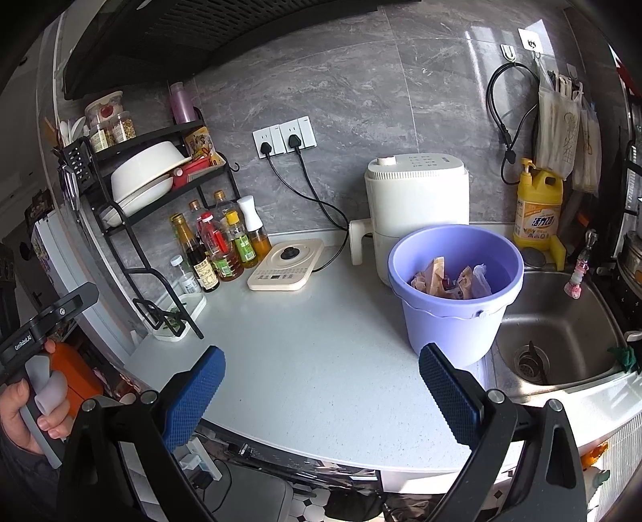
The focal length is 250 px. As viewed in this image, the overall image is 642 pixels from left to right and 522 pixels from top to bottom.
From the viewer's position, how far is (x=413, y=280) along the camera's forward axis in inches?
14.78

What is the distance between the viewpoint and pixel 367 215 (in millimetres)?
678

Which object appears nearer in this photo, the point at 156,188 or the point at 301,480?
the point at 156,188

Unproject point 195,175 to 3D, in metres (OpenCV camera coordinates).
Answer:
(-0.323, -0.255, 0.540)

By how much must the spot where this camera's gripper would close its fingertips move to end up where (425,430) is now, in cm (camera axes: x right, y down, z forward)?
(14.3, 17.7, 13.9)

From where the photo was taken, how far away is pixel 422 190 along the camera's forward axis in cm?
37.0

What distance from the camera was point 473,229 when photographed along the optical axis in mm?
338

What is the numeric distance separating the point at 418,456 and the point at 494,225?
0.606m

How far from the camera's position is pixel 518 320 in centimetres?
35.8

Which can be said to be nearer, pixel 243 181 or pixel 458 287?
pixel 458 287

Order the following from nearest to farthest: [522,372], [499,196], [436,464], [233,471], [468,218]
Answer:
[436,464] → [522,372] → [468,218] → [499,196] → [233,471]

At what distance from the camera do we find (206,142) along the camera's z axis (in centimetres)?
61.7

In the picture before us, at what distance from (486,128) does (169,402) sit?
708mm

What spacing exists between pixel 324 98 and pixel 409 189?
13.99 inches

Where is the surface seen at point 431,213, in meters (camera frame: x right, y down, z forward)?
(0.190, -0.107, 0.387)

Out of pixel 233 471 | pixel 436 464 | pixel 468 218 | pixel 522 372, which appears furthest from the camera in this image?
pixel 233 471

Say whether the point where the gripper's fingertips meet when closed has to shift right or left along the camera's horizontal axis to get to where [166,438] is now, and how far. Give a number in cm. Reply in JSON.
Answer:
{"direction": "left", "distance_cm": 4.9}

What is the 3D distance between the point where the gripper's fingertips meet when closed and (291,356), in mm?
337

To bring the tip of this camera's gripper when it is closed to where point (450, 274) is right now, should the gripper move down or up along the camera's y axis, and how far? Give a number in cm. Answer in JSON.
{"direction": "up", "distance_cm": 3.7}

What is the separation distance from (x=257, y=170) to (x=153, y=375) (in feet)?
2.080

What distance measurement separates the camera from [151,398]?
0.061 metres

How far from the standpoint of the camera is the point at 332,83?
47.5 cm

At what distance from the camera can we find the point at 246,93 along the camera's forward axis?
1.746ft

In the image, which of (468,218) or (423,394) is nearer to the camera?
(423,394)

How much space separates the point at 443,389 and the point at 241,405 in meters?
0.387

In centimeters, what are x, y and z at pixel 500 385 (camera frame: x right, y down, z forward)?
(27.4, 16.8, 27.4)

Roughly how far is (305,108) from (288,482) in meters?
1.098
